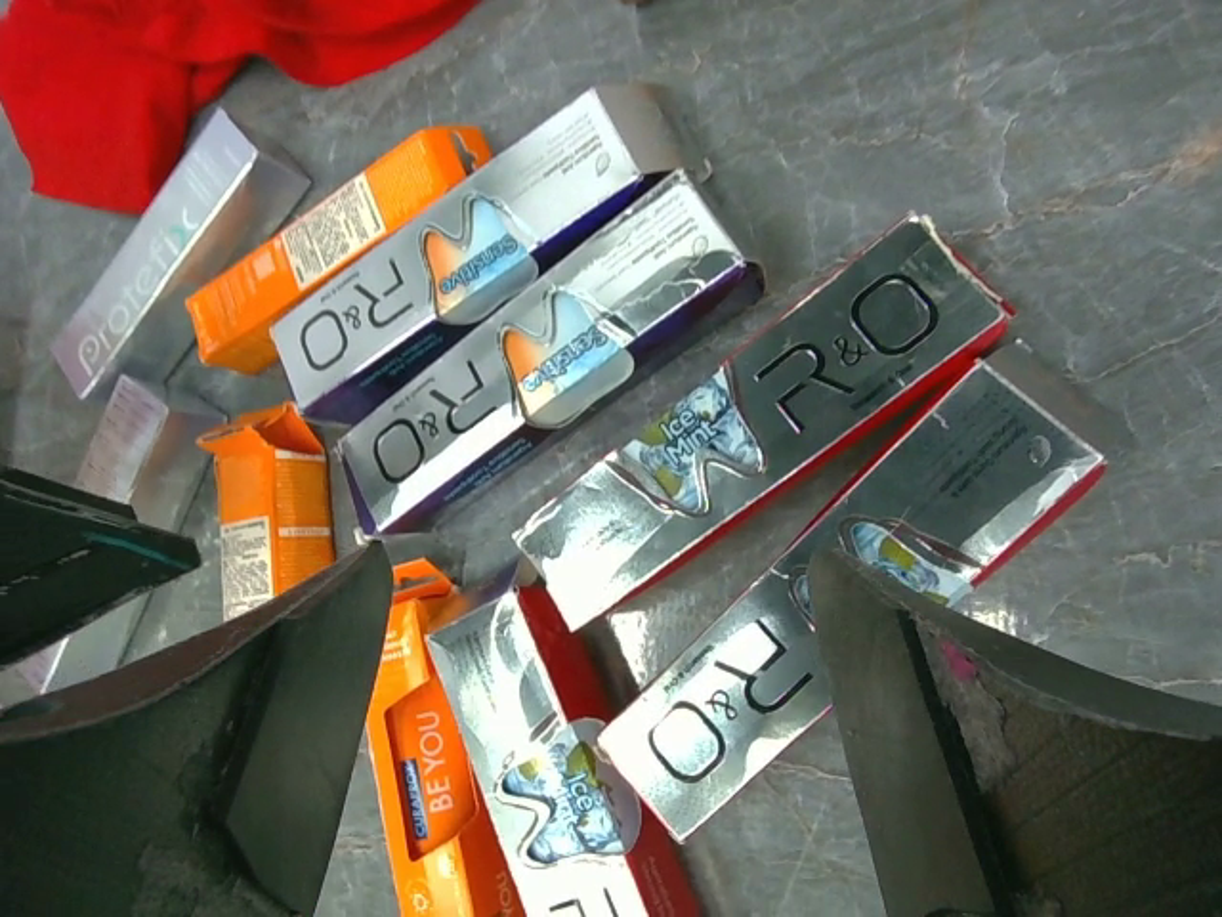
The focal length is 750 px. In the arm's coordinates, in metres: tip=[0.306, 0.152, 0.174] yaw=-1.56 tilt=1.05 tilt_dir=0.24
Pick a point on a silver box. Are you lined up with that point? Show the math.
Silver box: pixel (990, 463)
Where the gripper would land if lowered straight down: (752, 564)
Error right in the picture ≈ 0.084 m
Error up in the picture ≈ 0.030 m
Picture right, in the arm's axes = (cos(yaw), sin(yaw)) = (cos(-1.56), sin(-1.56)) = (0.011, -1.000)
Picture up, in the arm's axes = (-sin(yaw), cos(yaw)) = (1.000, 0.011)
Move = error right · picture right + error up · picture up = 0.084 · (0.011, -1.000) + 0.030 · (1.000, 0.011) = (0.031, -0.084) m
Target = tip + move = (0.306, 0.152) + (0.031, -0.084) = (0.337, 0.068) m
Length of the move = √(0.031² + (-0.084)²) = 0.090 m
Lined up (within 0.02 m)? 0.090 ≥ 0.02, so no
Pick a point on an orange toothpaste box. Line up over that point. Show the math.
Orange toothpaste box: pixel (235, 306)
Where the gripper would land if lowered straight down: (752, 564)
Error right in the picture ≈ -0.245 m
Error up in the picture ≈ 0.129 m
Picture right, in the arm's axes = (cos(yaw), sin(yaw)) = (cos(-1.56), sin(-1.56)) = (0.011, -1.000)
Picture up, in the arm's axes = (-sin(yaw), cos(yaw)) = (1.000, 0.011)
Move = error right · picture right + error up · picture up = -0.245 · (0.011, -1.000) + 0.129 · (1.000, 0.011) = (0.126, 0.246) m
Target = tip + move = (0.306, 0.152) + (0.126, 0.246) = (0.432, 0.398) m
Length of the move = √(0.126² + 0.246²) = 0.276 m
Lined up before moving (within 0.02 m)? 0.276 ≥ 0.02, so no
